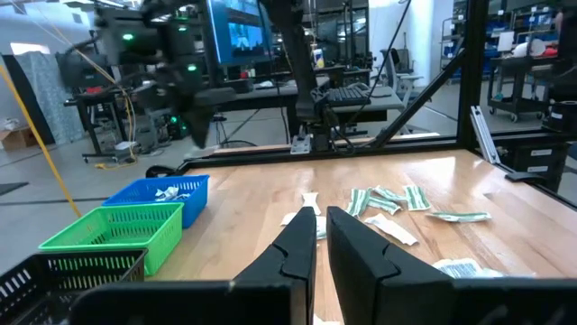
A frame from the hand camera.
<question>In terms of depth, which comes first from the camera: pixel (370, 256) or pixel (556, 154)?
A) pixel (556, 154)
B) pixel (370, 256)</question>
<answer>B</answer>
<question>From the camera's viewpoint, is pixel (422, 191) closer in than pixel (356, 162)?
A) Yes
B) No</question>
<answer>A</answer>
<question>Depth of pixel (32, 149) from the viewer?
A) 267.6 centimeters
B) 447.5 centimeters</question>
<answer>B</answer>
<question>If I'm looking through this camera, how far away is pixel (548, 29)?
A) 326.4 centimeters
B) 223.9 centimeters</question>
<answer>A</answer>
<question>For this image, determine the depth of pixel (559, 182).
A) 123.3 centimeters
B) 58.0 centimeters</question>
<answer>B</answer>
<question>In three-dimensional space, how far apart are pixel (559, 182) and pixel (370, 256)?
A) 244.4 centimeters
B) 73.2 centimeters
C) 133.7 centimeters
D) 446.6 centimeters</question>
<answer>B</answer>
<question>Estimate the distance that separates pixel (548, 29) and pixel (32, 149).
A) 429.5 centimeters
B) 713.1 centimeters</question>
<answer>B</answer>
